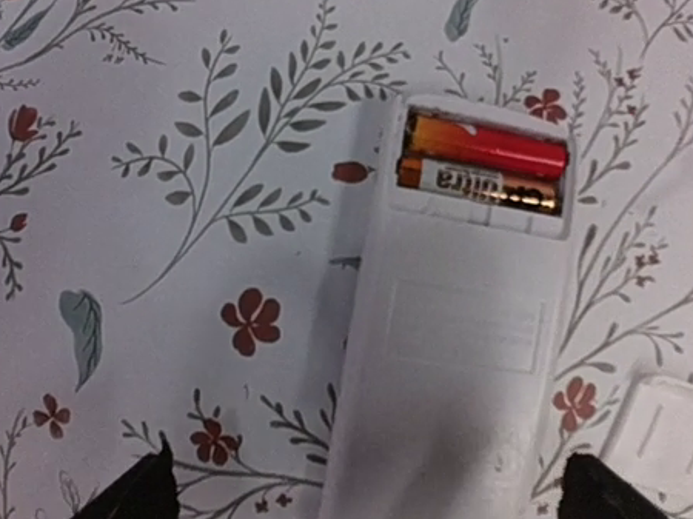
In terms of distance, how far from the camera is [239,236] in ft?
0.457

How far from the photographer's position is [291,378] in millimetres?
138

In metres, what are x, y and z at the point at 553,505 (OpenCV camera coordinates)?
(0.062, 0.076, 0.140)

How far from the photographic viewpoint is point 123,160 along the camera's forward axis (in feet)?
0.455

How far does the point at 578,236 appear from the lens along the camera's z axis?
14.4 cm

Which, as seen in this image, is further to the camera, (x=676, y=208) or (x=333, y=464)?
(x=676, y=208)

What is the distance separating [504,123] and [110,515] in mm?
127

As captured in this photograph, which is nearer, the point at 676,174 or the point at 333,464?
the point at 333,464

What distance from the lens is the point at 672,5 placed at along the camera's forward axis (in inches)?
5.92

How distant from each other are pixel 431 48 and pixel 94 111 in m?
0.102

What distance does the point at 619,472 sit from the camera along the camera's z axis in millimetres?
140

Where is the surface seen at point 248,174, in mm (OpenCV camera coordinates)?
(-27, -23, 140)

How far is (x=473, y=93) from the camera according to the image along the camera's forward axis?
14.5 centimetres

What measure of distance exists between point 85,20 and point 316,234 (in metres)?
0.101

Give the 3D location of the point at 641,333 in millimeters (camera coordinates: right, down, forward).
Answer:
(90, 24, 144)

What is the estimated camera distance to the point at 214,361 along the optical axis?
0.451 feet

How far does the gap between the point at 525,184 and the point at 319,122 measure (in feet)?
0.192

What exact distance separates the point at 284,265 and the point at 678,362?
127 mm

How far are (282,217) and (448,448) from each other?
74 millimetres

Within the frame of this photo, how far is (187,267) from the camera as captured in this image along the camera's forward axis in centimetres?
13.8
